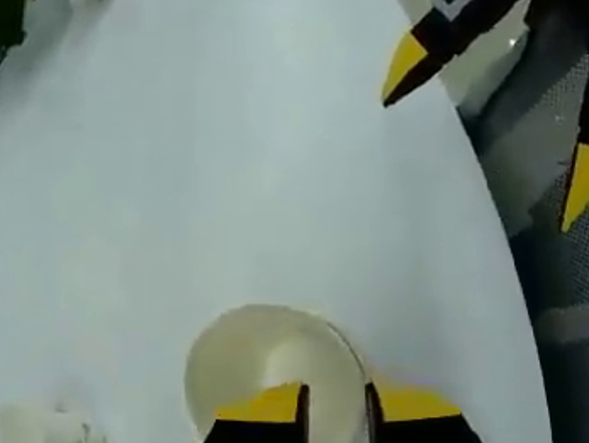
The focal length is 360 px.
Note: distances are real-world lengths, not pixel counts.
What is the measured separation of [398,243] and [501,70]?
16.7cm

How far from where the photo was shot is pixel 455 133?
28.5 cm

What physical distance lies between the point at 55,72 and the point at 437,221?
567 millimetres

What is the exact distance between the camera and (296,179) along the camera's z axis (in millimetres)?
294

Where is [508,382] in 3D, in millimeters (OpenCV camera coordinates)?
(155, 122, 211)

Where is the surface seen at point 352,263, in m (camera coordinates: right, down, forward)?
(0.043, 0.032, 0.263)

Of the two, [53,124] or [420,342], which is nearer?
[420,342]

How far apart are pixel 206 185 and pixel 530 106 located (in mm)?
277

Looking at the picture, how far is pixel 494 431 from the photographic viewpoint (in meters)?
0.200

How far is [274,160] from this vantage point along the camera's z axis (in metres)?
0.304

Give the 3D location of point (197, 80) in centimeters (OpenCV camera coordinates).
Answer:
(-10.7, -14.9, 35.5)

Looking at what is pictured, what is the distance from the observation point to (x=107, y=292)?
29.0cm

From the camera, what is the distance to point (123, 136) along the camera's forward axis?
34.8 cm

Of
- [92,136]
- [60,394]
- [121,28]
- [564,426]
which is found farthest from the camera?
[121,28]

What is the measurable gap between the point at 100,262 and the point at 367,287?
241 millimetres

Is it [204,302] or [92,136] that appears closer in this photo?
[204,302]

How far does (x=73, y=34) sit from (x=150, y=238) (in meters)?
0.445

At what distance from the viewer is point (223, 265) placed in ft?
0.918

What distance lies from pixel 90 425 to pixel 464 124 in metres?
0.429

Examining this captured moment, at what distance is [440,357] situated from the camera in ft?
0.751

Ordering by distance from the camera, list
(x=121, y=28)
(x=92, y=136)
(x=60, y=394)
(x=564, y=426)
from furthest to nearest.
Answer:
(x=121, y=28) > (x=92, y=136) > (x=60, y=394) > (x=564, y=426)

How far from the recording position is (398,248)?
261mm

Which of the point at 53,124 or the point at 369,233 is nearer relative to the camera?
the point at 369,233
